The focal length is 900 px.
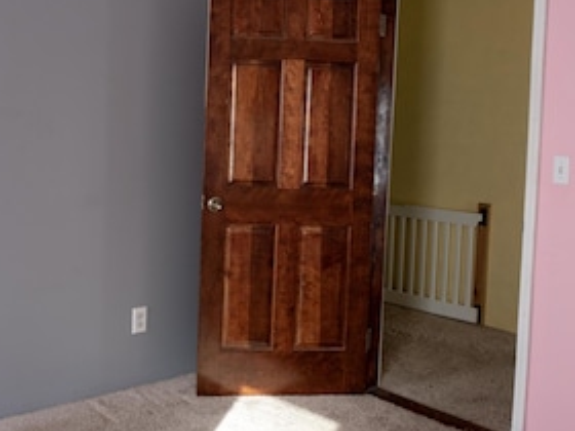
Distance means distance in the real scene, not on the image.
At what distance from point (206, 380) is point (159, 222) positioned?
739mm

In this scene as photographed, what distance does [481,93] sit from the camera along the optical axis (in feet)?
17.7

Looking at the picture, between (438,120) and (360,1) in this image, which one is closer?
(360,1)

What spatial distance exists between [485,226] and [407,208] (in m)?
0.52

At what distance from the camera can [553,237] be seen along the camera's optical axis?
3487 millimetres

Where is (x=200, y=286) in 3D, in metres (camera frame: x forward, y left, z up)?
(4.01, 0.39, -0.31)

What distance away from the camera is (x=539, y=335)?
3561 millimetres

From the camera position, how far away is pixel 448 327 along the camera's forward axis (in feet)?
17.6

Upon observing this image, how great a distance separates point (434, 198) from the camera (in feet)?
18.5

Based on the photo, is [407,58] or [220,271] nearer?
[220,271]

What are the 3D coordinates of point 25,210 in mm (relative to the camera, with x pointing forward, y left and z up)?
(3615, 1070, 21)

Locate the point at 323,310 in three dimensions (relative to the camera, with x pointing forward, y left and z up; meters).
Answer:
(4.11, -0.16, -0.43)

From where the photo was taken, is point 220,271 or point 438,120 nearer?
point 220,271

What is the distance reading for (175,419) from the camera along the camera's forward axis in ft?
12.3

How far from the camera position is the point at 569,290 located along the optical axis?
3.46 metres

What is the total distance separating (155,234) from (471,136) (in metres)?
2.24

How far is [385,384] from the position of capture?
14.1 ft

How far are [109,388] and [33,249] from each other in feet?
2.51

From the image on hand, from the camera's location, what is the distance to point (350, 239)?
4.08 metres

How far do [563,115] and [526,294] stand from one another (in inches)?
27.7

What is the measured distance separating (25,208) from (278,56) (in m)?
1.25
